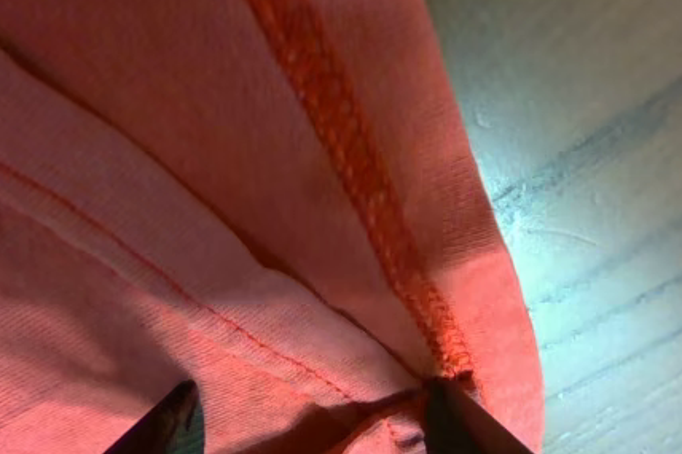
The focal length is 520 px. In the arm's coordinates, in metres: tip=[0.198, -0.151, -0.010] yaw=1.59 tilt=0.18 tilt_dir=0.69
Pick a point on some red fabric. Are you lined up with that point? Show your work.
Red fabric: pixel (94, 234)
Going straight down, the gripper lands at: (308, 407)
Error right in the picture ~ -0.030 m
Error up in the picture ~ 0.041 m
Picture right, in the arm's axes = (cos(yaw), sin(yaw)) = (cos(1.59), sin(1.59)) = (-0.019, 1.000)
Picture up, in the arm's axes = (-sin(yaw), cos(yaw)) = (-1.000, -0.019)
Move = error right * picture right + error up * picture up = -0.030 * (-0.019, 1.000) + 0.041 * (-1.000, -0.019) = (-0.040, -0.031) m
Goal = tip + move = (0.198, -0.151) + (-0.040, -0.031) = (0.158, -0.182) m
Distance to move = sqrt((-0.040)**2 + (-0.031)**2) = 0.051 m
Lined up (within 0.02 m)? 0.051 >= 0.02, so no
